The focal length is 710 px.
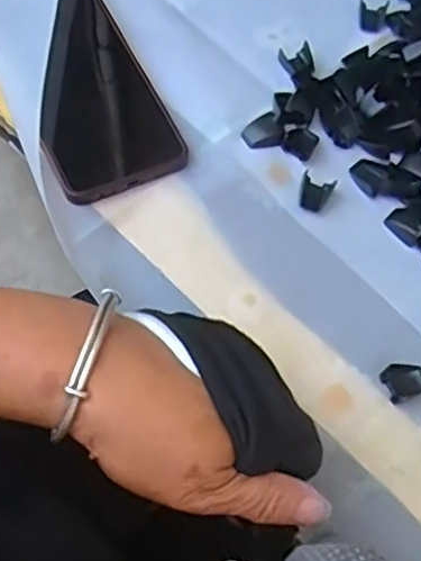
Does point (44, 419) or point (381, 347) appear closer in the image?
point (44, 419)

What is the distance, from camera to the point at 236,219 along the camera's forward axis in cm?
41.3

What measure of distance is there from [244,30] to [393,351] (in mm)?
238

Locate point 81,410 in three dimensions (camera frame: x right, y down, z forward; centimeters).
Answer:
(-4.9, 4.9, 26.4)

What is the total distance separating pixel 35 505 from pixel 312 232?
216 millimetres

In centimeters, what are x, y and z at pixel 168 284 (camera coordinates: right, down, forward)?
(-2.3, 0.3, 39.4)

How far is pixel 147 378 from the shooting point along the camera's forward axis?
0.883 ft

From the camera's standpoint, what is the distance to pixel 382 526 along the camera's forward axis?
34.6cm

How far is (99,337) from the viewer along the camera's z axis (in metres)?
0.271

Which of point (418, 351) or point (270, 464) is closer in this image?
point (270, 464)

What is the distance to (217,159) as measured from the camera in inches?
17.03

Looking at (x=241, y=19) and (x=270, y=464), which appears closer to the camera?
(x=270, y=464)

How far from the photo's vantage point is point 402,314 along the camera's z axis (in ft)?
1.313

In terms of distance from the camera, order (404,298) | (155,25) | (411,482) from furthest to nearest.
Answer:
1. (155,25)
2. (404,298)
3. (411,482)

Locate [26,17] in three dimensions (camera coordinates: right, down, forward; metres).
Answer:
(-0.111, -0.157, 0.439)

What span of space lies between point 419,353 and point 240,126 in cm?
17.2

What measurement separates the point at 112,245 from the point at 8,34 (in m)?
0.152

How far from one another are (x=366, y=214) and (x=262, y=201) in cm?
6.2

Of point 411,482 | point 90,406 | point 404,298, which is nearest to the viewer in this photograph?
point 90,406

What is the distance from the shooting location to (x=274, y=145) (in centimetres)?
43.9

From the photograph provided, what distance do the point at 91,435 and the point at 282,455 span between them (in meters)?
0.079

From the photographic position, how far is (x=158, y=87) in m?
0.449

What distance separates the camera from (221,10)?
19.37 inches
